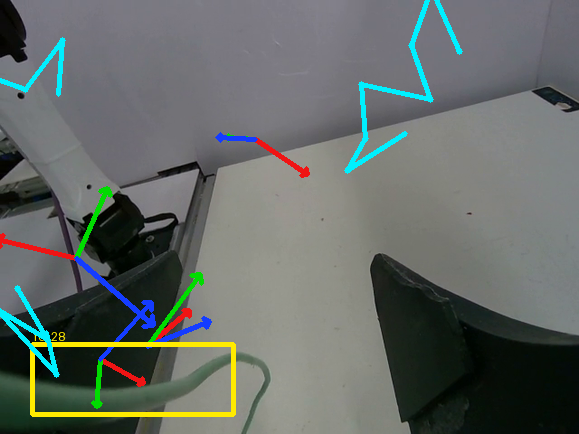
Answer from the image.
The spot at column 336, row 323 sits 41.6 cm from the camera.
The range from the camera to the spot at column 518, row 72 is 70.8 cm.
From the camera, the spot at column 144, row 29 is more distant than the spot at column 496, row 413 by 56.7 cm.
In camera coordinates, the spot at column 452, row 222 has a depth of 48.6 cm.
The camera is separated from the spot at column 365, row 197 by 57.6 cm.
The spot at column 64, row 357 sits 7.4 cm from the camera.
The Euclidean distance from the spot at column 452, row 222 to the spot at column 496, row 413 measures 46.2 cm.
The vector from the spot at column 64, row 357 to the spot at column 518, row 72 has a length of 87.8 cm.
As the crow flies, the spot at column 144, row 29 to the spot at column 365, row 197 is 49.6 cm.
